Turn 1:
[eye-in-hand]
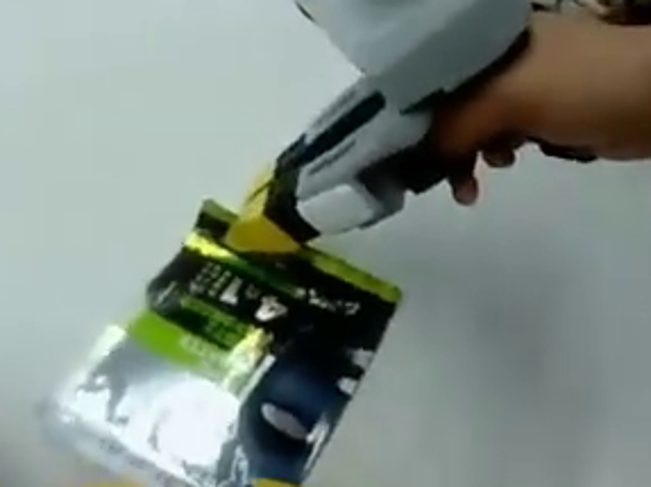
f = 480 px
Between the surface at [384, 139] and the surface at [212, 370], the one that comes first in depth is the surface at [384, 139].
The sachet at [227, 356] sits 0.222m from the camera.
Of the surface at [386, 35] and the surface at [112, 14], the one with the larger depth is the surface at [112, 14].
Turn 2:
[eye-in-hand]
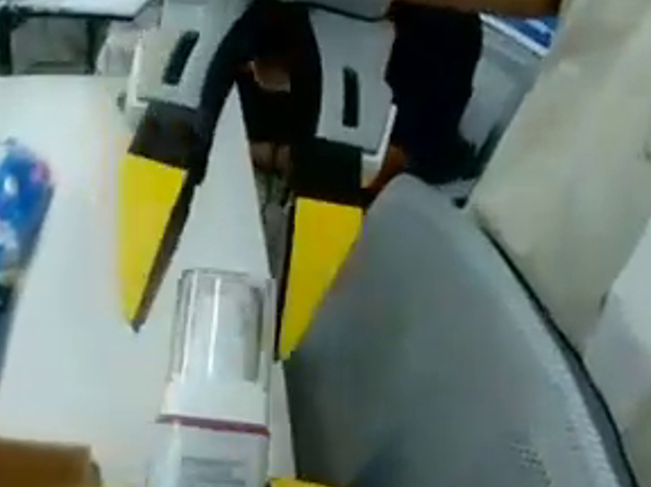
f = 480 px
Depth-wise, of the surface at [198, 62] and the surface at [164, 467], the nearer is the surface at [164, 467].
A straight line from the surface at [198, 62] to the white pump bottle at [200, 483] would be 0.128m long.
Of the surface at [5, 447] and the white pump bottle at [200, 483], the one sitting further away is the surface at [5, 447].
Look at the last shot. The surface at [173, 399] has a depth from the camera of 0.107m.
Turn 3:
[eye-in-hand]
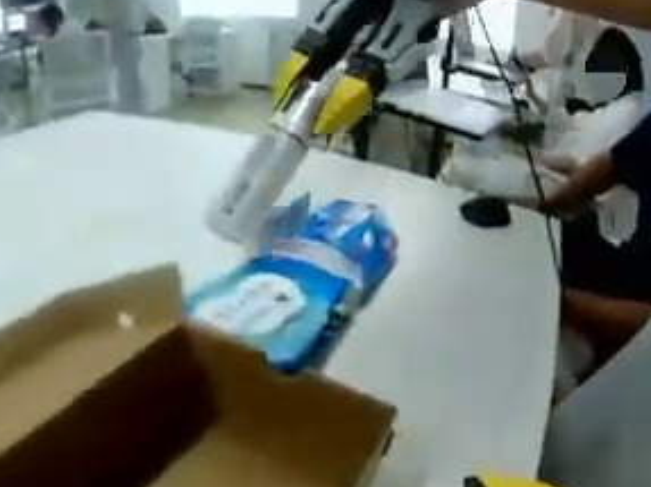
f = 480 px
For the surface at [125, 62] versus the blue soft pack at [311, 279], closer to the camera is the blue soft pack at [311, 279].
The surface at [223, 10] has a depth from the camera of 5.048m.
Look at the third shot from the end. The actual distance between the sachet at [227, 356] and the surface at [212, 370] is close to 0.010m.
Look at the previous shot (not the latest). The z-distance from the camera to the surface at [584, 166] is 0.230m.
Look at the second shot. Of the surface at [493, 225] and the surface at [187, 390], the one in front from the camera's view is the surface at [187, 390].
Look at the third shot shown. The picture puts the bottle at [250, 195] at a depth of 0.314m.
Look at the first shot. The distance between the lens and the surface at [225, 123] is 0.328m.
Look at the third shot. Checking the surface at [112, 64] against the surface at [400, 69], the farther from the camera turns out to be the surface at [112, 64].
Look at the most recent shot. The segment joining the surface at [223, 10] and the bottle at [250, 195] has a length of 5.544m.
